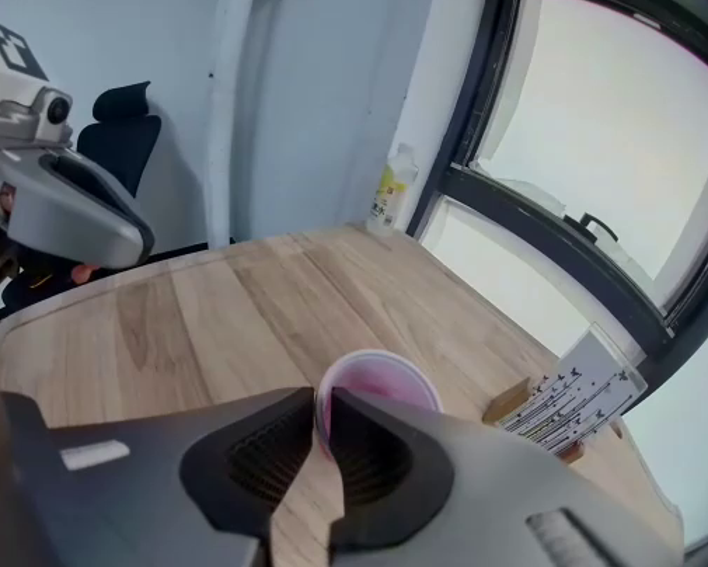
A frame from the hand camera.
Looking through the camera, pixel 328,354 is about 20.7 centimetres away.
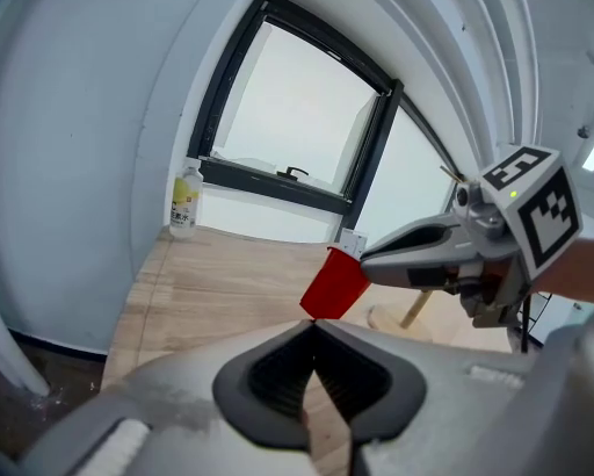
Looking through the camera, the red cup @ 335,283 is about 18.0 centimetres away.
